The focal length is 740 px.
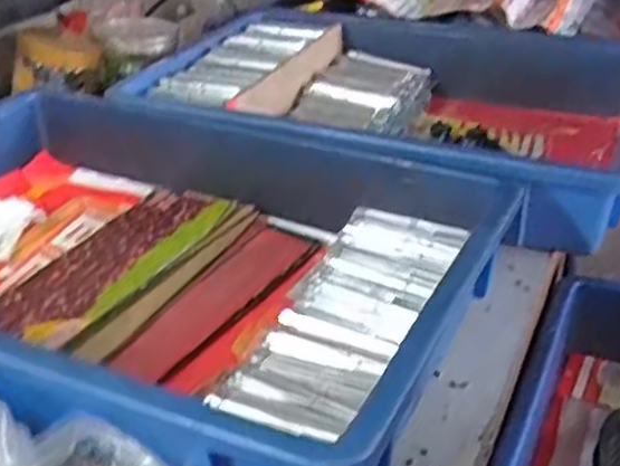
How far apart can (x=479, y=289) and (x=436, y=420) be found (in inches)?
4.30

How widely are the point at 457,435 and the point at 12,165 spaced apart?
1.422 ft

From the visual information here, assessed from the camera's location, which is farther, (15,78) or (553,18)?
(553,18)

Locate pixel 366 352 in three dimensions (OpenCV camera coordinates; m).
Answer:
(0.034, 0.071, 0.443)

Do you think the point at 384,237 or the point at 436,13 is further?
the point at 436,13

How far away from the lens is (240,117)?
592mm

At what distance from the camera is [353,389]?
0.404 m

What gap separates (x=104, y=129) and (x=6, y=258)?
0.504 feet

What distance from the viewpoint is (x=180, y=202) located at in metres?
0.592

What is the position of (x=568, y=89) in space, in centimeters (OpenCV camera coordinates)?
(27.5, -15.2, 79.0)

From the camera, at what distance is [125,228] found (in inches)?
21.96

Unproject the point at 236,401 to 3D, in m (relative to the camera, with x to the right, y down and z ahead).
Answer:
(-0.039, 0.090, 0.393)

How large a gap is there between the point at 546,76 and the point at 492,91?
6.0 centimetres

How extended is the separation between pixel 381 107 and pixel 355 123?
0.094 feet

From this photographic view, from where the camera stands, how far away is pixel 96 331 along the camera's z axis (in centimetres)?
45.5

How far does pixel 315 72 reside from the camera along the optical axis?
0.765m

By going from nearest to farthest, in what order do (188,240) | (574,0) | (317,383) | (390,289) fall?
(317,383) < (390,289) < (188,240) < (574,0)

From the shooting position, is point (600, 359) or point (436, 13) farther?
point (436, 13)

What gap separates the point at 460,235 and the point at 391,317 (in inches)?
3.31

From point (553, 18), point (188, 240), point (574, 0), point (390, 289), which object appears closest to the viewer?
point (390, 289)

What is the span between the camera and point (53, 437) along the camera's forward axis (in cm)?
34.5

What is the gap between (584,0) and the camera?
94.8cm

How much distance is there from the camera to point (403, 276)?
19.30 inches
